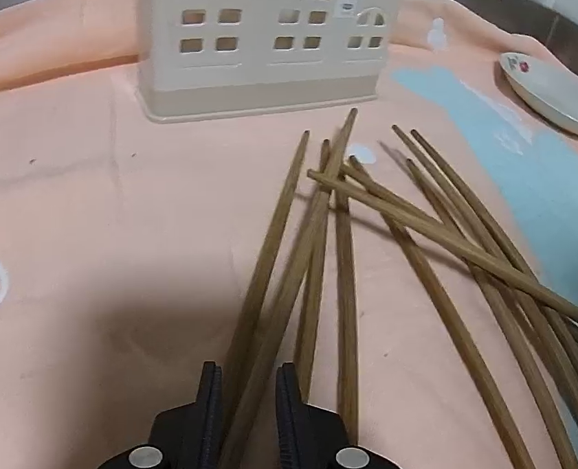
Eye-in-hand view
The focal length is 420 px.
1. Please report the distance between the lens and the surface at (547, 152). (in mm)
359 mm
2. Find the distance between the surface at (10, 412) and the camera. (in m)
0.12 m
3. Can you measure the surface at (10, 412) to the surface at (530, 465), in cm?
21 cm
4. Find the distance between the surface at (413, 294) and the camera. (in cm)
20 cm
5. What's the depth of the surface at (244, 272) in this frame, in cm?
19 cm
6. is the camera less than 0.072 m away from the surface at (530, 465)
nope
